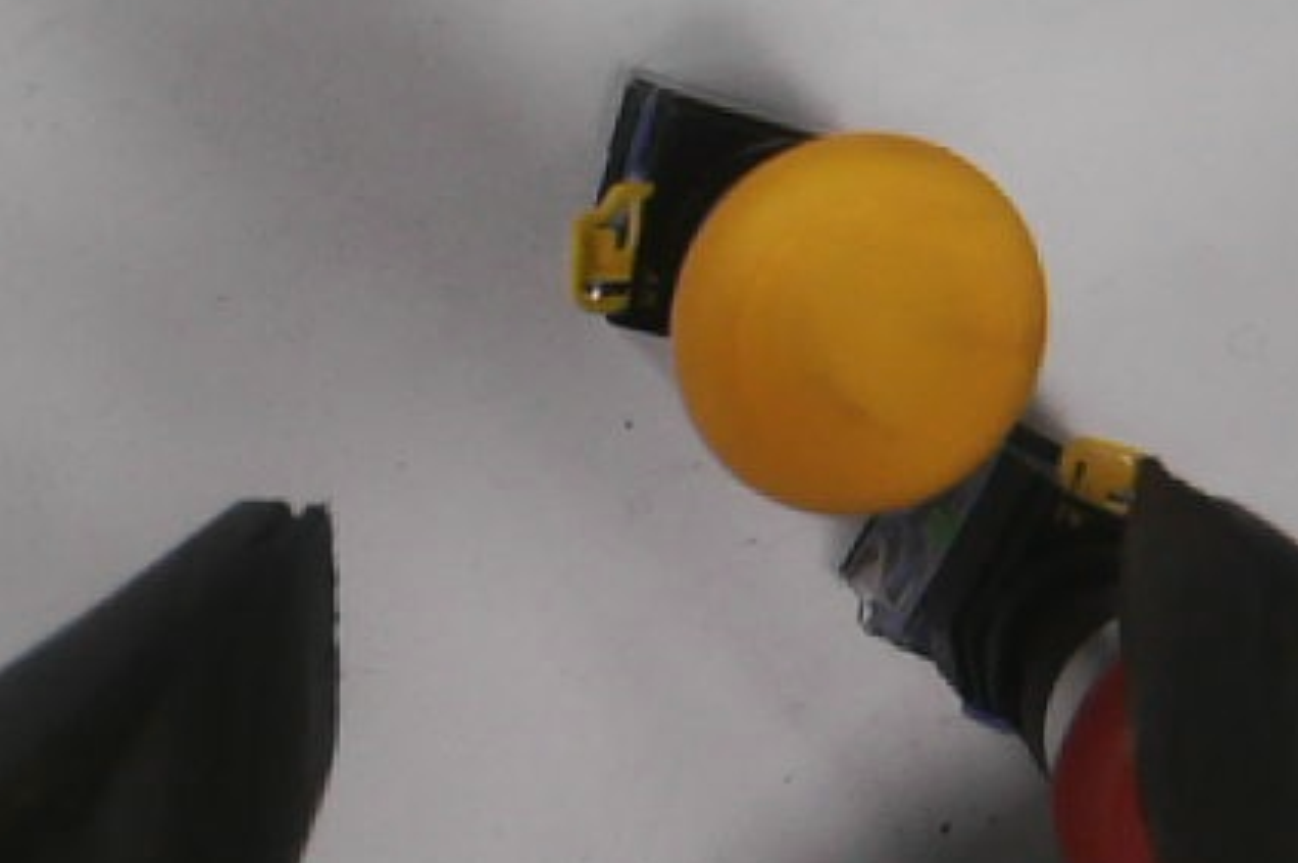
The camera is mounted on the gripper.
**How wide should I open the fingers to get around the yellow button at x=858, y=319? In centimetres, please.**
3.8 centimetres.

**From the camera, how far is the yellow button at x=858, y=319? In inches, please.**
5.7 inches.

